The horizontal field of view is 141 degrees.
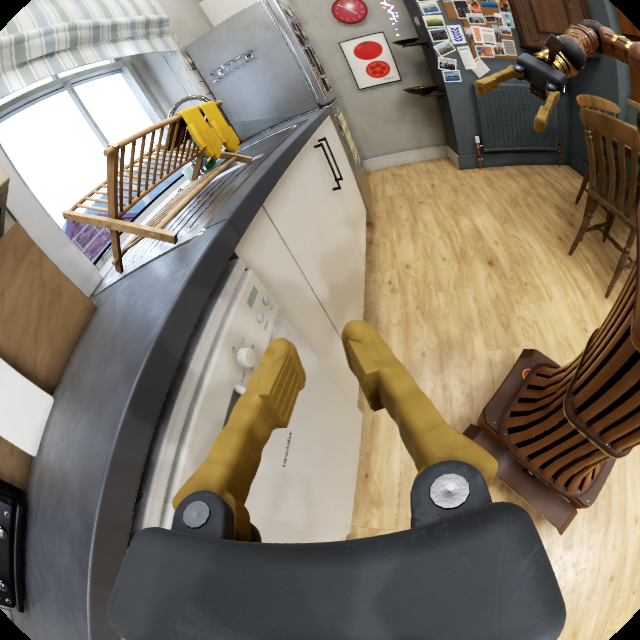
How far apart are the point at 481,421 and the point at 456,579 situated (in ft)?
2.791

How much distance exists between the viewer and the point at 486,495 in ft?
0.126

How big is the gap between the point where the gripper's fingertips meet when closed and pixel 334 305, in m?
0.649

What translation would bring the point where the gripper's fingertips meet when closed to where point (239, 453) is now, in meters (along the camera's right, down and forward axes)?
(-0.029, 0.027, -0.058)

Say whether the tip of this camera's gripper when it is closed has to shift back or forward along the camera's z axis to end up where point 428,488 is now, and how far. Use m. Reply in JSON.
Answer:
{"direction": "back", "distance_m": 0.089}

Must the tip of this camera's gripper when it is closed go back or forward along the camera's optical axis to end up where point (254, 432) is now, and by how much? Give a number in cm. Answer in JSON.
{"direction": "back", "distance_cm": 4.4}

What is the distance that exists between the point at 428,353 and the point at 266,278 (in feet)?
2.803

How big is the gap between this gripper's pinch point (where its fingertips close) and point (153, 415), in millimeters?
187

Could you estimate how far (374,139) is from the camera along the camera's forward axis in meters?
2.174

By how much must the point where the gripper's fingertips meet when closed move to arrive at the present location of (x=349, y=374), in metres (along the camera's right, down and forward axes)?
(0.095, 0.161, 0.703)

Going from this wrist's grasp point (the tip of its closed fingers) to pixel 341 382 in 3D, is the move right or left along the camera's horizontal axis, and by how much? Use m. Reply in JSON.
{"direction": "right", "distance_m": 0.062}

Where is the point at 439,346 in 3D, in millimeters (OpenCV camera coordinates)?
(523, 116, 1051)

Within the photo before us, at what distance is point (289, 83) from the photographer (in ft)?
3.354

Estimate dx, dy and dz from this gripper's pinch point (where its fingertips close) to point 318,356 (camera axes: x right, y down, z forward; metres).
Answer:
(-0.005, 0.070, 0.489)

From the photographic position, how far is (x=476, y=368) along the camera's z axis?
0.920 m

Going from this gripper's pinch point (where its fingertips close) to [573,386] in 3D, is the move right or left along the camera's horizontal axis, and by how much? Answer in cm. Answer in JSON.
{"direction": "right", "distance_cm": 50.2}

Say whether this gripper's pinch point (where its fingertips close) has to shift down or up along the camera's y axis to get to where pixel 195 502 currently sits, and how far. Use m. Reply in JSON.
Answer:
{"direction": "down", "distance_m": 0.033}

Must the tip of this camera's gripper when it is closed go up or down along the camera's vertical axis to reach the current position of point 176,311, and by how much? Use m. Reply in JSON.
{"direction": "up", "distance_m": 0.027}

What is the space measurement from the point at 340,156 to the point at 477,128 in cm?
151.9

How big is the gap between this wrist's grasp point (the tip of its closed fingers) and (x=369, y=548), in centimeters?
10.6
